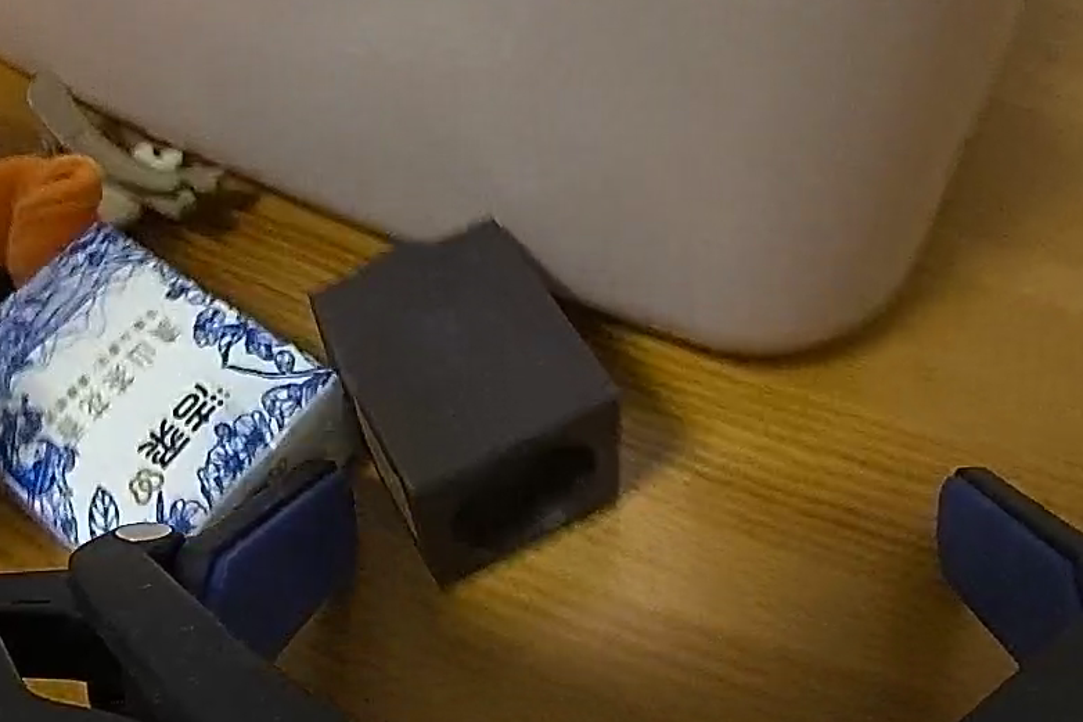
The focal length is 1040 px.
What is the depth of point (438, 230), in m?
0.18
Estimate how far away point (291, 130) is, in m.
0.18
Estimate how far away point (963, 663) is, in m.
0.15
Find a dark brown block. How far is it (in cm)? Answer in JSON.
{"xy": [477, 388], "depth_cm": 14.0}
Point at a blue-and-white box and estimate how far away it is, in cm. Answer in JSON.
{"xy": [128, 402], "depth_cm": 14.4}
